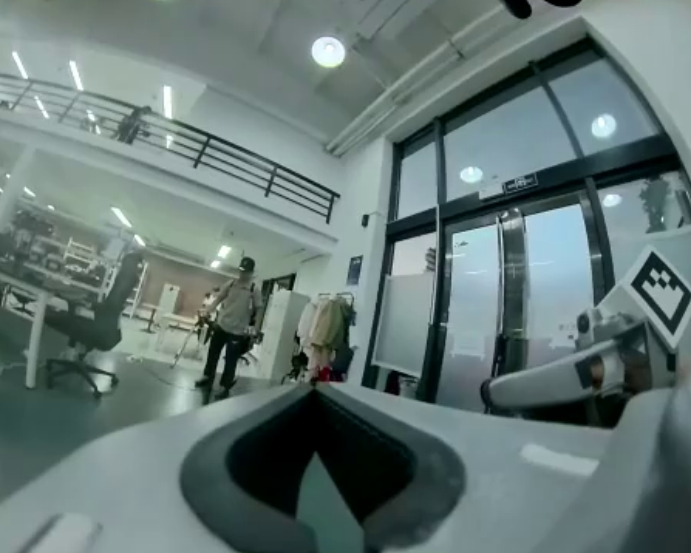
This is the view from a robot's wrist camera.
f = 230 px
the point at (404,57) depth (from camera) (m) = 2.99
the point at (521,271) depth (from camera) (m) = 1.88
the point at (357,229) depth (from camera) (m) = 3.54
the point at (132,380) depth (from camera) (m) = 1.57
the point at (178,162) depth (from camera) (m) = 2.47
the point at (147,121) depth (from camera) (m) = 2.48
the point at (475,164) z-depth (m) = 2.54
d(the point at (357,229), the point at (147,121)) (m) = 3.91
